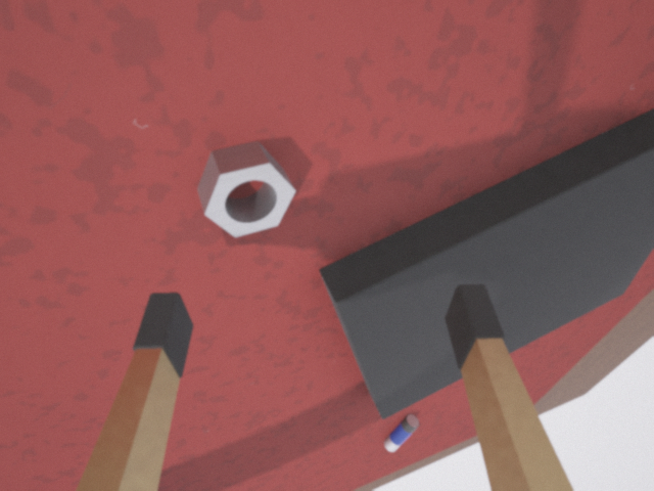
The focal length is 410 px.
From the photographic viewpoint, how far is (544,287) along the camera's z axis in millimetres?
251

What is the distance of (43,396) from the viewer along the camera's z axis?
0.571ft

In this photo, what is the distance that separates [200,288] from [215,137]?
6.8 centimetres

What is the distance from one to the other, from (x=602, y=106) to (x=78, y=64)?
0.680 feet

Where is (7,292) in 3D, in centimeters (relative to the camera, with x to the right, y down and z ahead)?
(-10.4, 1.5, 13.3)

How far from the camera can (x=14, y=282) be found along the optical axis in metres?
0.132

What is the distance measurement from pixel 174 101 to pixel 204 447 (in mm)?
238

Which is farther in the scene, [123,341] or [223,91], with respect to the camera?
[123,341]

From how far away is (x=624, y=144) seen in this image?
7.57 inches

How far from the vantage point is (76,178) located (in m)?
0.116

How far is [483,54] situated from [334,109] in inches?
2.24

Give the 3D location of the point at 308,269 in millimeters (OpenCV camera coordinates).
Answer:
(-9, 11, 185)

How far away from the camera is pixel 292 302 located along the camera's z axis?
0.197m

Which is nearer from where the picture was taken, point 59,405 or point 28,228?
point 28,228

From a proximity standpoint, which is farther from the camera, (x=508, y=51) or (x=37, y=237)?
(x=508, y=51)

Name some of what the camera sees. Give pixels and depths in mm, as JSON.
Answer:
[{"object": "box", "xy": [508, 243], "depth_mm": 195}, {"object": "nut", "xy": [237, 171], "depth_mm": 119}, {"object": "battery", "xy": [402, 433], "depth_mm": 397}]

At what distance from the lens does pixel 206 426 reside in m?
0.251

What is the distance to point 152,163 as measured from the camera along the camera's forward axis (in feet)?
0.400
